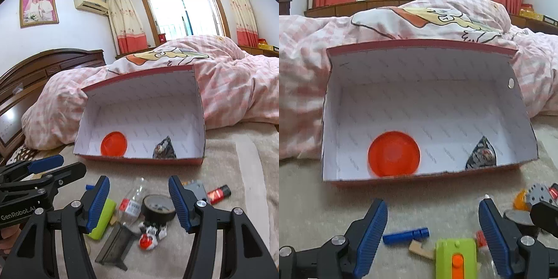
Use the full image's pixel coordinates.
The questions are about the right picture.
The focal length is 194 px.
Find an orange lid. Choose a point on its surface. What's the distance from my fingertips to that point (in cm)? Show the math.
Where the fingertips would meet: pixel (431, 202), depth ≈ 13.1 cm
Orange lid: pixel (394, 154), depth ≈ 24.0 cm
Forward = object depth - fingertip depth = 24.0 - 13.1 = 10.9 cm
Right of the fingertips ≈ -4.7 cm
Down from the fingertips ≈ -3.2 cm
Straight-line distance = √(forward² + right² + down²) = √(10.9² + (-4.7)² + (-3.2)²) = 12.3 cm
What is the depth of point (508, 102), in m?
0.30
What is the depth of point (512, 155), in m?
0.29
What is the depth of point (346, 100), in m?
0.28
